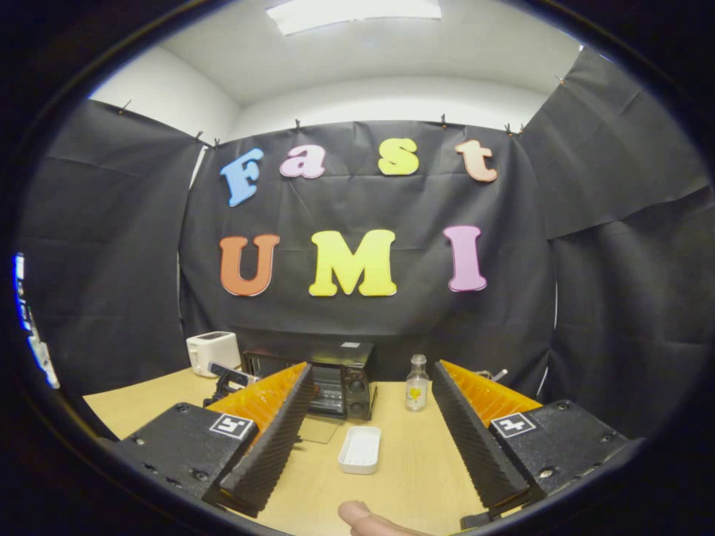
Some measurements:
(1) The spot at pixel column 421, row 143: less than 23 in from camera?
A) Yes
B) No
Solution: B
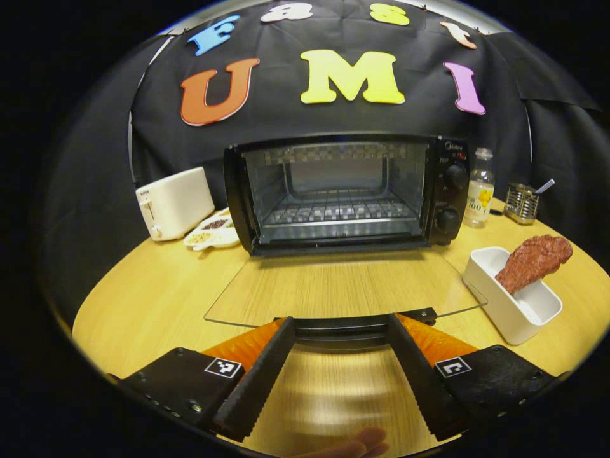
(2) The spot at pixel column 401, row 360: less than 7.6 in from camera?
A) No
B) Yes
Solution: B
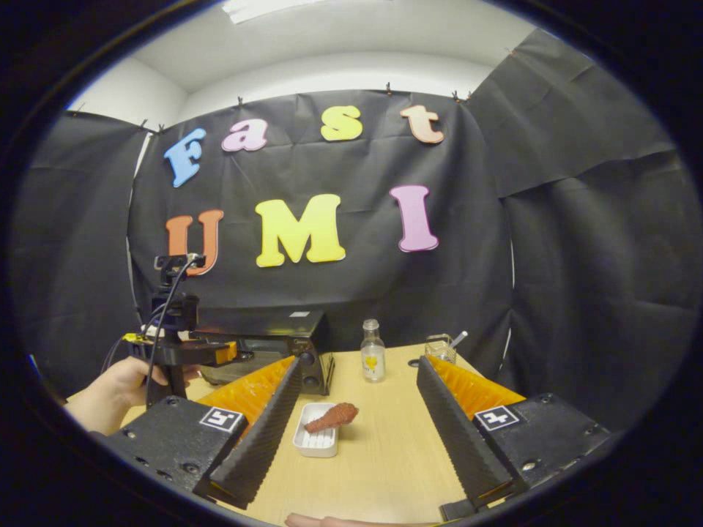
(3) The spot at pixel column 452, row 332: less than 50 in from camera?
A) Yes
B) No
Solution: A
